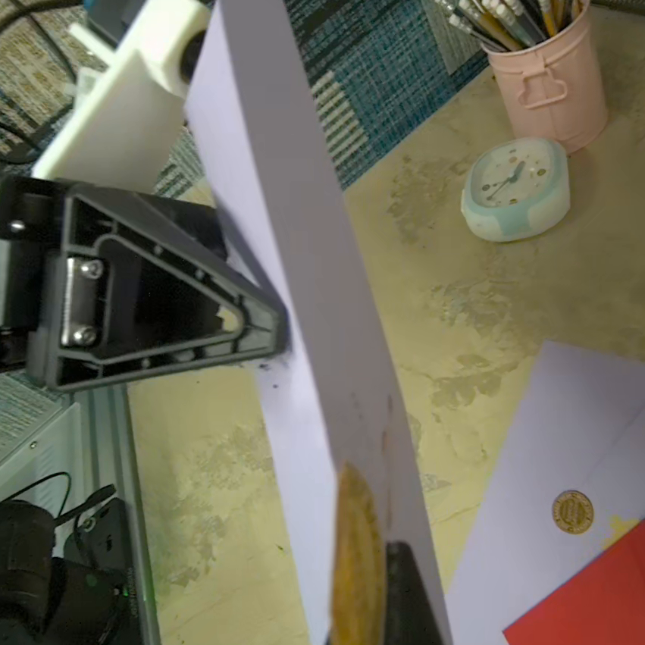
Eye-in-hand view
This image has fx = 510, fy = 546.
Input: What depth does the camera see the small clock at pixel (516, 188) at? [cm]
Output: 46.1
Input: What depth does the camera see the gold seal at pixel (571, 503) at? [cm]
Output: 32.9
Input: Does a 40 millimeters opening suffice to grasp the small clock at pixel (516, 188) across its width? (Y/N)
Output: N
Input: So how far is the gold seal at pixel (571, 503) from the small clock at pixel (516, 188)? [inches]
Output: 9.9
